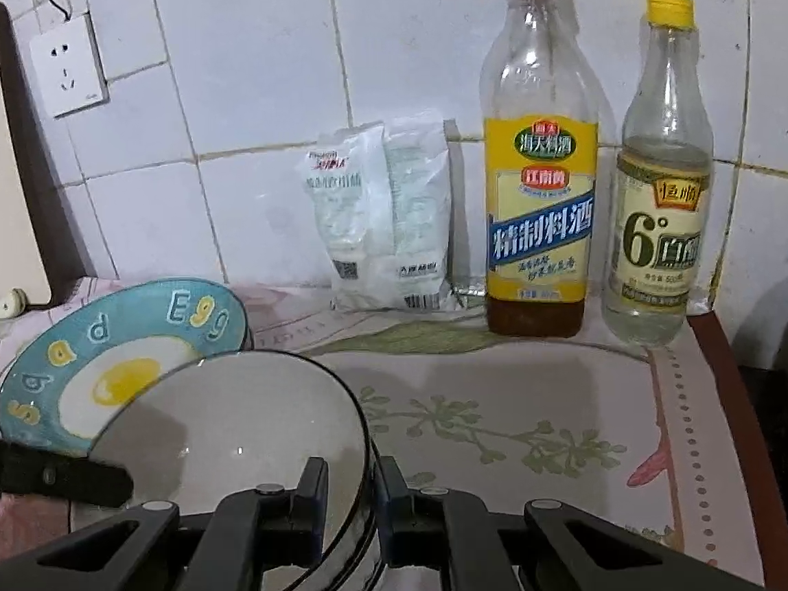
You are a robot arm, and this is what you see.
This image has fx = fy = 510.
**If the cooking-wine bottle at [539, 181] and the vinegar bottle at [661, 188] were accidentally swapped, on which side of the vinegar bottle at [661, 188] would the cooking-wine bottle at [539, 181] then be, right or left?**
right

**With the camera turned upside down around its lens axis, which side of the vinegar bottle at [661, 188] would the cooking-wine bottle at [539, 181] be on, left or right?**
right

